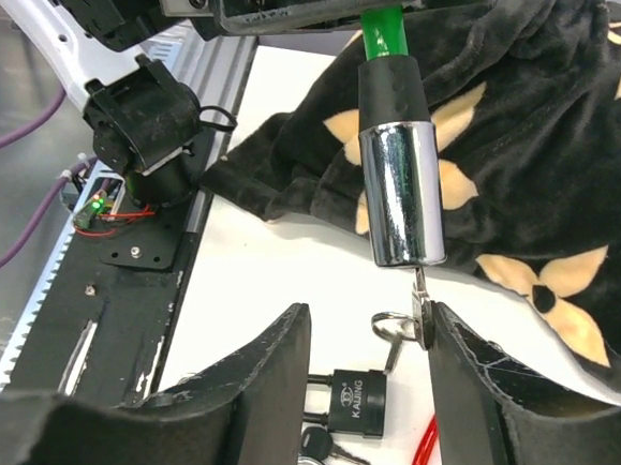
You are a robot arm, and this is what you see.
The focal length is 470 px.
1. how far r the fingers from the black padlock
I need it in cm. A rough figure will do. Return JSON.
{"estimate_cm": 27}
2. In order to align with the key at (x=321, y=449), should the arm translate left or right? Return JSON.
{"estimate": "left"}
3. By how much should the gripper move forward to bring its tips level with the key at (x=321, y=449), in cm? A rough figure will do. Return JSON.
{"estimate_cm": 4}
